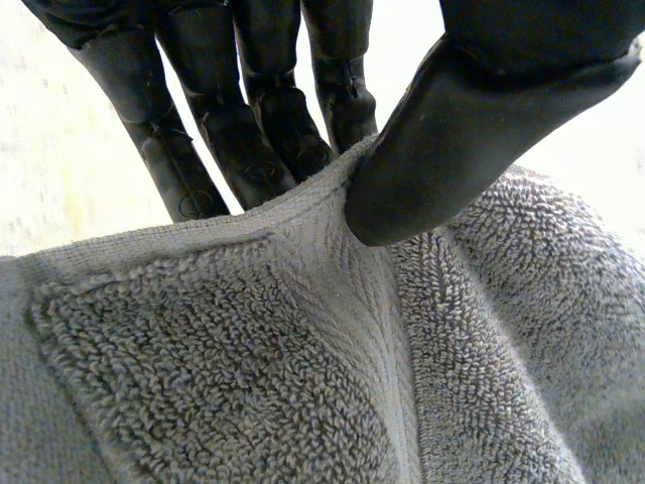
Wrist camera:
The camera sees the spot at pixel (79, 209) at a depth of 54.9 centimeters.
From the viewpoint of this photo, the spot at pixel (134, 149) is 58.6 centimeters away.
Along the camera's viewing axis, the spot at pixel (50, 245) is 53.0 centimeters out.
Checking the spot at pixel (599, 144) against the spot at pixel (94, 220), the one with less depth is the spot at pixel (94, 220).
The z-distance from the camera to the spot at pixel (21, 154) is 53.8 centimeters.
